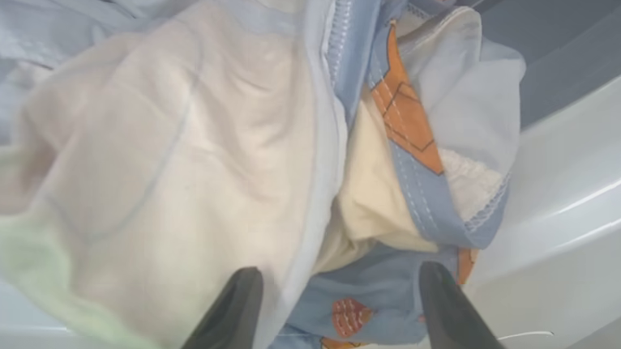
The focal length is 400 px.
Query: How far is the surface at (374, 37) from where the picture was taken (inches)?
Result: 4.5 in
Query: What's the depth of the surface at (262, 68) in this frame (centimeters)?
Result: 11.7 cm
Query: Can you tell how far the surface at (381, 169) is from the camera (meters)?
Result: 0.102 m
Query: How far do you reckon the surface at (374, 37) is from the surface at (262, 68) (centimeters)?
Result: 3.3 cm
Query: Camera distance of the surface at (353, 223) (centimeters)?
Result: 10.6 cm
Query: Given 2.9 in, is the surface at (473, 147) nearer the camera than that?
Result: No
